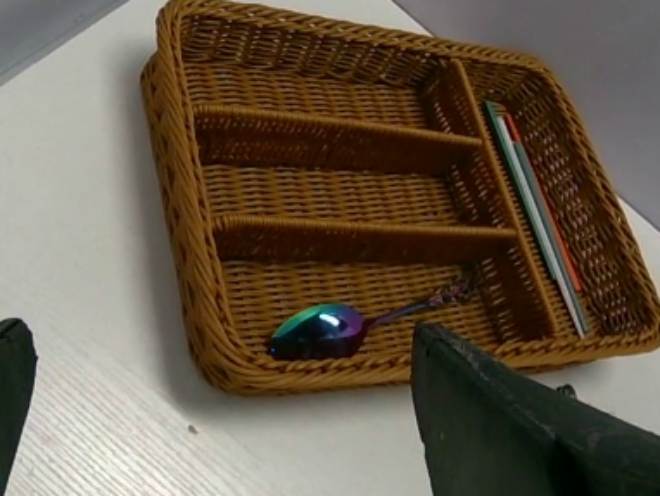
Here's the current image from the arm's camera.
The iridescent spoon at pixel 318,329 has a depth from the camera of 45 centimeters.
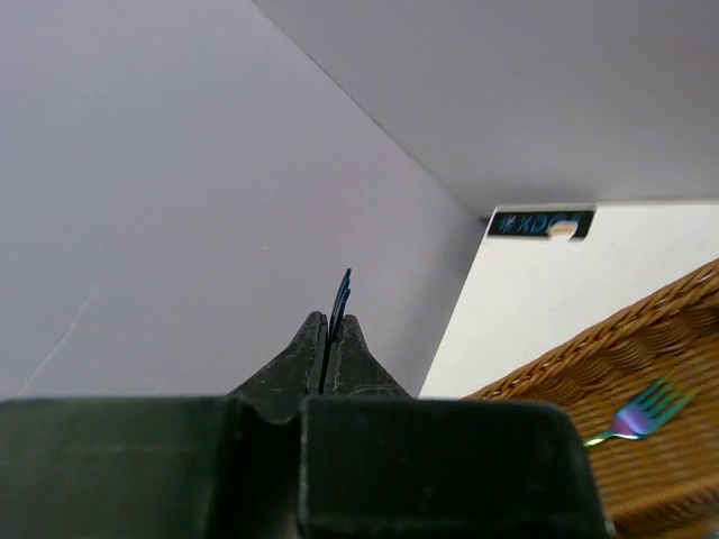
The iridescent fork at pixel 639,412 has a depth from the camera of 30 centimeters.
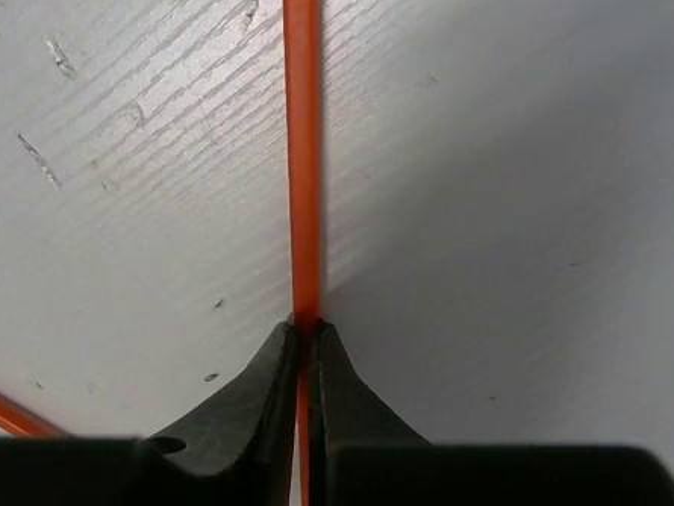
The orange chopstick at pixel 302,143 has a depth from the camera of 13 centimeters.
